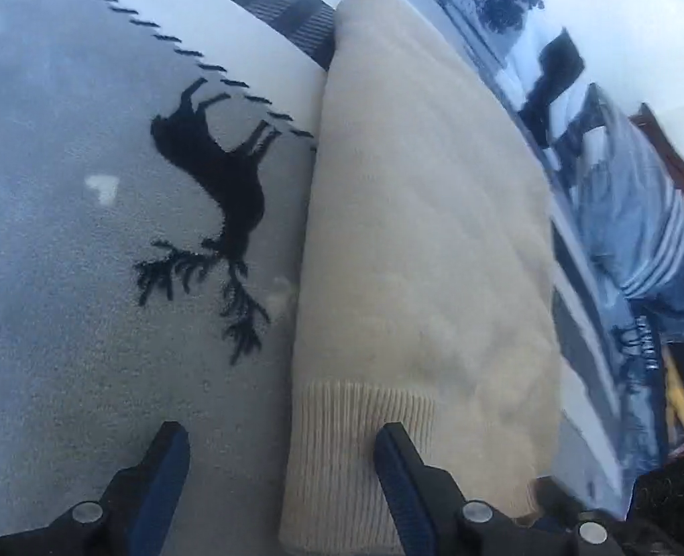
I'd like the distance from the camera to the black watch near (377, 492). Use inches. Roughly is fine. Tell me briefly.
I don't see a black watch.
I'm trying to tell which is farther from the camera, the surface at (98, 159) or the surface at (137, 27). Tell me briefly.
I think the surface at (137, 27).
